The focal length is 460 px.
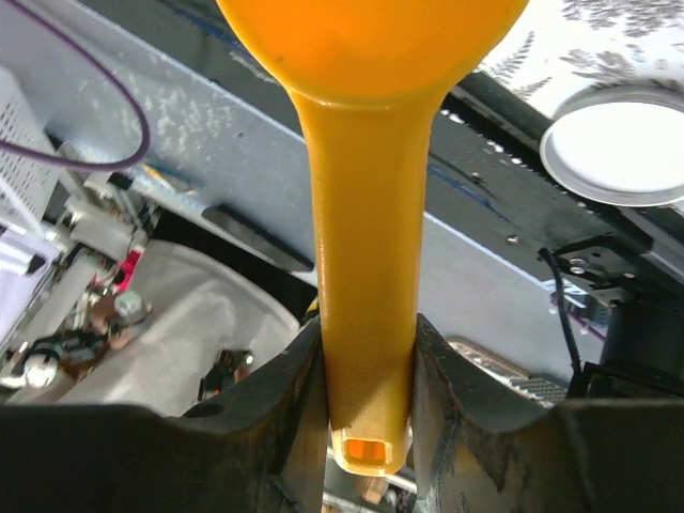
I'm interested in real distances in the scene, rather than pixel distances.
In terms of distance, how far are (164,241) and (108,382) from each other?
0.301m

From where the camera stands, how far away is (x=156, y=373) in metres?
0.946

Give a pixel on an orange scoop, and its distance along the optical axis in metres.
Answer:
(366, 213), 0.089 metres

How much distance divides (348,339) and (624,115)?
0.201 meters

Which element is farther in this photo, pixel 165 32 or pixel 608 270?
pixel 608 270

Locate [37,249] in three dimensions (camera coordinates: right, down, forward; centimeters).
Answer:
(-167.2, -3.8, 264.9)

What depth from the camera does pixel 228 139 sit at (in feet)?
1.459

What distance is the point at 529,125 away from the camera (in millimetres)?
272

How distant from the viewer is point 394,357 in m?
0.107

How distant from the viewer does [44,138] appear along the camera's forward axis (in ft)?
2.057

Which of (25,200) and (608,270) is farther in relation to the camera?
(25,200)

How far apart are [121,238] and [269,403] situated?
95.7cm

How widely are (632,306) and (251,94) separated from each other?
0.338m

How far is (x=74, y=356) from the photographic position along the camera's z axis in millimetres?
940

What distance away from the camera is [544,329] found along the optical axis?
1.792 ft

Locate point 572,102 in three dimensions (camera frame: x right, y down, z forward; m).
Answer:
(0.119, -0.080, 0.231)

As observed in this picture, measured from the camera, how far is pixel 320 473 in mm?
120

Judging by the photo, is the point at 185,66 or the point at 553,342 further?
the point at 553,342
